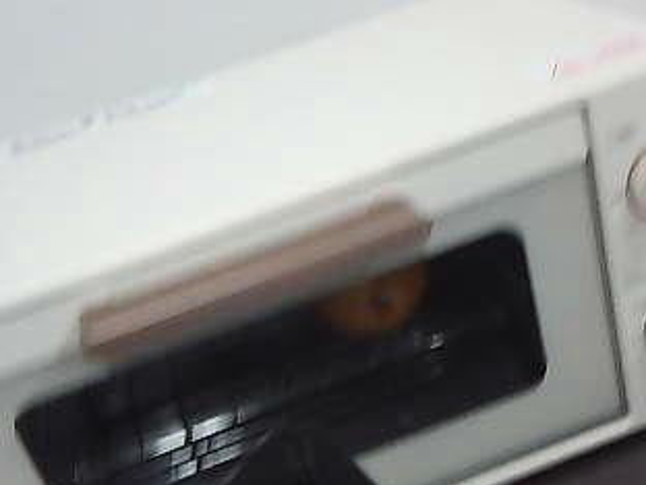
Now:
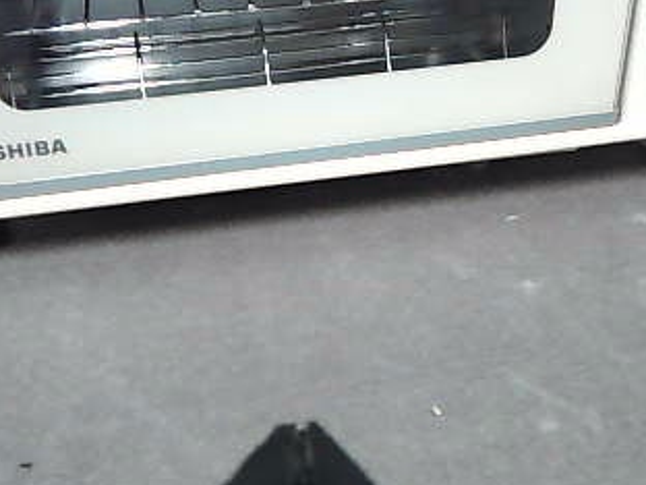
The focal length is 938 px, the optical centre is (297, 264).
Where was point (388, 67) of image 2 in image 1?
[415, 426]
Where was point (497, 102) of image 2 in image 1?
[516, 430]
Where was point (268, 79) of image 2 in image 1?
hidden
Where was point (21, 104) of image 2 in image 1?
out of view
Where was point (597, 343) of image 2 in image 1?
out of view
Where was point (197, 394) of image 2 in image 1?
out of view
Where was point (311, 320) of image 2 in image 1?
out of view
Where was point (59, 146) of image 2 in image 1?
out of view
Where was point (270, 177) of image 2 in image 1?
out of view
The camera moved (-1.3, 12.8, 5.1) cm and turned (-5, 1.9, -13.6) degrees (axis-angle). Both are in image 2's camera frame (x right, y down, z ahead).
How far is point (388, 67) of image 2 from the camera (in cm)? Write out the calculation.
In image 1: (415, 426)
Lens distortion: small
Corrected for the turn = (415, 426) rotated by (5, -1.9, 13.6) degrees = (351, 362)
Disparity in y = 362 − 67 = 295 px
Pixels from centre = 362 − 264 = 98 px
Depth = (focal length × move down − pixels from centre × move ahead) / disparity = (938 × 12.8 − 98 × 5.1) / 295 = (12006.4 − 499.8) / 295 = 11506.6 / 295 = 39.0 cm
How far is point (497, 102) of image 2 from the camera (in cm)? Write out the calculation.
In image 1: (516, 430)
Lens distortion: small
Corrected for the turn = (516, 430) rotated by (5, -1.9, 13.6) degrees = (446, 389)
Disparity in y = 389 − 102 = 287 px
Pixels from centre = 389 − 264 = 125 px
Depth = (focal length × move down − pixels from centre × move ahead) / disparity = (938 × 12.8 − 125 × 5.1) / 287 = (12006.4 − 637.5) / 287 = 11368.9 / 287 = 39.6 cm
